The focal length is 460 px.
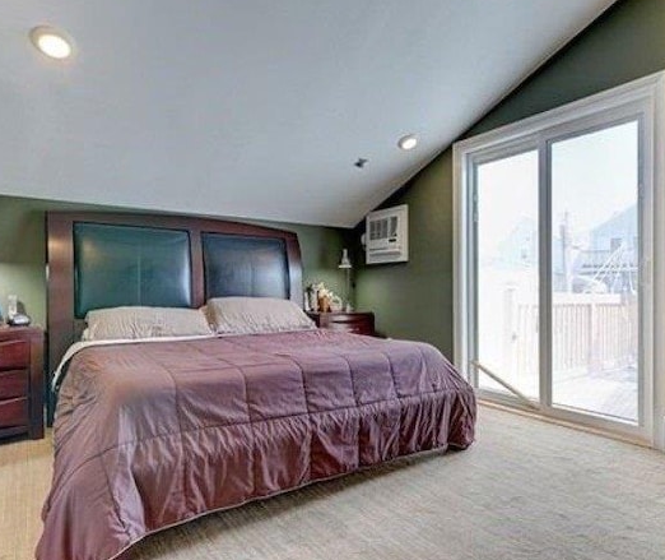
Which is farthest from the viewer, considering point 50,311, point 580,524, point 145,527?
point 50,311

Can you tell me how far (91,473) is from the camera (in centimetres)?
160

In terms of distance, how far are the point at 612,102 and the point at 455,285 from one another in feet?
6.03

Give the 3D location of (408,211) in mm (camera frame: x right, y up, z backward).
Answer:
(782, 719, -4800)

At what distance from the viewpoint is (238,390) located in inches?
80.3

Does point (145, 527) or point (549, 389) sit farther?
point (549, 389)

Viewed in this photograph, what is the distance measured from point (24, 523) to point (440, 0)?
3.61 m

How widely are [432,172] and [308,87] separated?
180cm

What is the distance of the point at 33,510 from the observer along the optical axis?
6.95 ft

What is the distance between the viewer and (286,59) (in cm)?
296

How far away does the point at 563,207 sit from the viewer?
12.0 ft

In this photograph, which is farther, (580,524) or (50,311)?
(50,311)

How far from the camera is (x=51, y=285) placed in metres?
3.43

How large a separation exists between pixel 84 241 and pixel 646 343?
4171 millimetres

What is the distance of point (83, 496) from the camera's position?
1.56 m

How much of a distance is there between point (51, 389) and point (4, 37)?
2393 mm

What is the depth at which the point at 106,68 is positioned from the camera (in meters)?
2.71

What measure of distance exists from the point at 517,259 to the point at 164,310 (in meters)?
2.97

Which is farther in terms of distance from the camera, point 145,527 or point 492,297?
point 492,297

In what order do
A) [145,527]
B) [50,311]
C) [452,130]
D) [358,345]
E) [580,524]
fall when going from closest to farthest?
[145,527]
[580,524]
[358,345]
[50,311]
[452,130]

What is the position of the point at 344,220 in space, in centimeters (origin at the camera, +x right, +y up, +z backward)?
(13, 68, -517)

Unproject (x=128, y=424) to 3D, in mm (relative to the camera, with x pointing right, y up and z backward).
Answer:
(-789, -554, -1719)

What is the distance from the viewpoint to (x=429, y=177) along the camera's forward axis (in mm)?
4610
